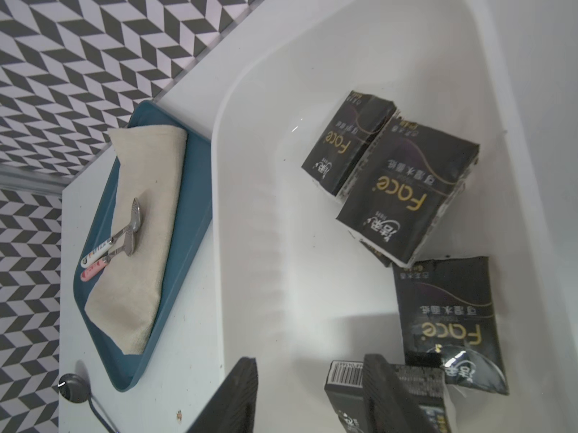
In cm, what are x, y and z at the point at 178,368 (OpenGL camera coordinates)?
(-12.2, -15.7, -26.1)

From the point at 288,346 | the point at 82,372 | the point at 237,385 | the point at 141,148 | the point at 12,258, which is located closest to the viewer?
the point at 237,385

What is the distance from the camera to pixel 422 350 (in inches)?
5.19

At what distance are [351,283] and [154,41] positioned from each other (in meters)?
0.330

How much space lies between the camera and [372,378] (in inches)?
2.99

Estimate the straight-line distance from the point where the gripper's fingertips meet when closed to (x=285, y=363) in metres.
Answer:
0.105

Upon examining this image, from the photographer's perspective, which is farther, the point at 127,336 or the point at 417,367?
the point at 127,336

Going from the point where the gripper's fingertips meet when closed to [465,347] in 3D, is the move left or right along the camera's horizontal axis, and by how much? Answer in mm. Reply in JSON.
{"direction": "right", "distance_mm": 85}

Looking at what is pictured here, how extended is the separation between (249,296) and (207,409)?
107mm

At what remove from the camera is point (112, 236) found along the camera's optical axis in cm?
33.0

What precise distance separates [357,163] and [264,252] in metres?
0.092

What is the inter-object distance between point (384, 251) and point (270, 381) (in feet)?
0.381

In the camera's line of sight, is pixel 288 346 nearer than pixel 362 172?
No

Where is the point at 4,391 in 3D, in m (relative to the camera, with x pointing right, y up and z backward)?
(-0.492, -0.281, -0.405)

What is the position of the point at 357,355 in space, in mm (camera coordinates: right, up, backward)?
(48, -92, -170)

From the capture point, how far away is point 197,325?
0.831 ft

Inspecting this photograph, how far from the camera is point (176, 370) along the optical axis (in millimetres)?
263

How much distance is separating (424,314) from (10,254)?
679 mm

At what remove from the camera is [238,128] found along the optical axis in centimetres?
18.5

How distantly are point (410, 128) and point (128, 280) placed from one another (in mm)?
345

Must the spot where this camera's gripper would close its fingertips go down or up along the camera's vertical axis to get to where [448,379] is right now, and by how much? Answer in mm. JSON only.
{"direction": "down", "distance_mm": 25}

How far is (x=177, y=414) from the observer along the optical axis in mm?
255

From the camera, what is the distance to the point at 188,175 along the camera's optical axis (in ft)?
0.922

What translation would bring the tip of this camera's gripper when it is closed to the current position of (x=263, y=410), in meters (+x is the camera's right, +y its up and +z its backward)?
(-0.021, -0.063, -0.060)

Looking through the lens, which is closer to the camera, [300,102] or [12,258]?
[300,102]

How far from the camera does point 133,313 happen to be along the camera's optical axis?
11.45 inches

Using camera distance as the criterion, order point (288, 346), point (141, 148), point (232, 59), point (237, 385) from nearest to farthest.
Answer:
point (237, 385), point (288, 346), point (232, 59), point (141, 148)
